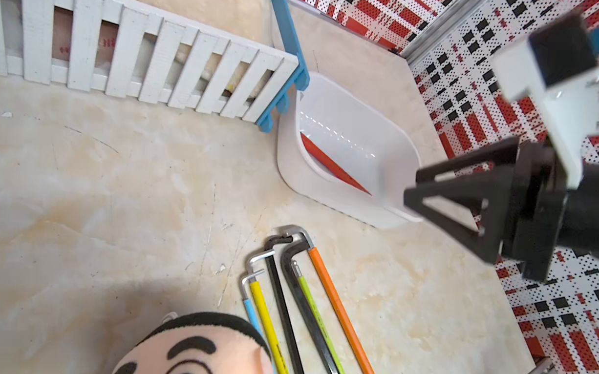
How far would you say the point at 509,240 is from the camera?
0.233 metres

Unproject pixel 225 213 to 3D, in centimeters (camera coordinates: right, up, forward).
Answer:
(-8.2, -2.8, 35.6)

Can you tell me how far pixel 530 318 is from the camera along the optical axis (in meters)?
0.725

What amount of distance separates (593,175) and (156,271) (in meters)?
0.330

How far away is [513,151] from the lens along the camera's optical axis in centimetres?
26.6

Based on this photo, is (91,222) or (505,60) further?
(91,222)

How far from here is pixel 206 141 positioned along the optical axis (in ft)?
1.255

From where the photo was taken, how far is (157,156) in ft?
1.097

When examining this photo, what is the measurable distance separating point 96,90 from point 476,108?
81.3 cm

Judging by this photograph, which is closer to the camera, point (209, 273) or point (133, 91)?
point (209, 273)

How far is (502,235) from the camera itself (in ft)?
0.771

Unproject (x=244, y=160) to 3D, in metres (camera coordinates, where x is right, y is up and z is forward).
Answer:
(-0.069, 0.029, 0.406)

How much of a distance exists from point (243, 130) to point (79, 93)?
18.3 cm

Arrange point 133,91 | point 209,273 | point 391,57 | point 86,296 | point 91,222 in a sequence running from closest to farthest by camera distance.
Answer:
point 86,296 < point 91,222 < point 209,273 < point 133,91 < point 391,57

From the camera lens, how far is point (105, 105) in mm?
322

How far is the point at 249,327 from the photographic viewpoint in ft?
0.712

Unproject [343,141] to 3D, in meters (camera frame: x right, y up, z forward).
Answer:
(0.069, 0.068, 0.553)

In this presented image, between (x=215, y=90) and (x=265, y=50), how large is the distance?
69mm

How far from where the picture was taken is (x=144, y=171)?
0.318 metres

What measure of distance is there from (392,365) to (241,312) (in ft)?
0.729

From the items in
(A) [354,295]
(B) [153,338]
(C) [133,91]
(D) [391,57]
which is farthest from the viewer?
(D) [391,57]

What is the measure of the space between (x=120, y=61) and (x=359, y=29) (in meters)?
0.666
